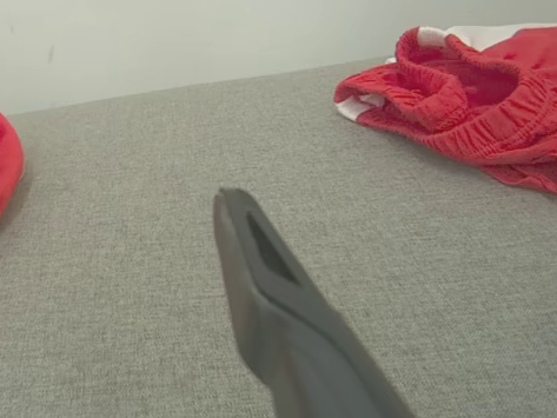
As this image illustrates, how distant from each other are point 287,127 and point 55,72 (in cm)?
32.4

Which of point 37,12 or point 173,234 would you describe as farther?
point 37,12

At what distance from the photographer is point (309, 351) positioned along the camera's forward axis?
8.2 centimetres

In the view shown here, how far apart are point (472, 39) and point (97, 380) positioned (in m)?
0.302

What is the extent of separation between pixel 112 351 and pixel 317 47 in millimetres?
460

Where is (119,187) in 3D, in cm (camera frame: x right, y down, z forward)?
(-8.7, -1.2, 31.1)

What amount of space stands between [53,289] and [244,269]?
0.180m

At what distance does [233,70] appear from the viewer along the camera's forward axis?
60.7cm

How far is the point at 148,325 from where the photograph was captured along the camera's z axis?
232mm

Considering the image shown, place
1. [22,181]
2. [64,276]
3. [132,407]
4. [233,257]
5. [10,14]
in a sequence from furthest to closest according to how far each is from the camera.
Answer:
[10,14], [22,181], [64,276], [132,407], [233,257]

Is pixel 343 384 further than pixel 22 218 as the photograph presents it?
No

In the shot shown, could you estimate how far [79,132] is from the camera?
1.250 feet

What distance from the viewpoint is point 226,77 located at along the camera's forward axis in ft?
1.996

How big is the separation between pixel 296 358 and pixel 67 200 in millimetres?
251

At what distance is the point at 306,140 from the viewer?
35.2 centimetres

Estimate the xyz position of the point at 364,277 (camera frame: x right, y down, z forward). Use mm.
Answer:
(34, 28, 257)

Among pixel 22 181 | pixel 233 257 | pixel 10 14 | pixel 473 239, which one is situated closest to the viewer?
pixel 233 257

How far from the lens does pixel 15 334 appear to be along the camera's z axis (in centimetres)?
22.4

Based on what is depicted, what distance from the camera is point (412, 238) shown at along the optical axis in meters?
0.275

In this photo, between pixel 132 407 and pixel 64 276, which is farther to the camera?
pixel 64 276

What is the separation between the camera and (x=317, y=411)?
7.6cm

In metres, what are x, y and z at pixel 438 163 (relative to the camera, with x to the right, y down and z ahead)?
(0.079, -0.024, 0.325)

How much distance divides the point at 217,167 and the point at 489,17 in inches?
16.28
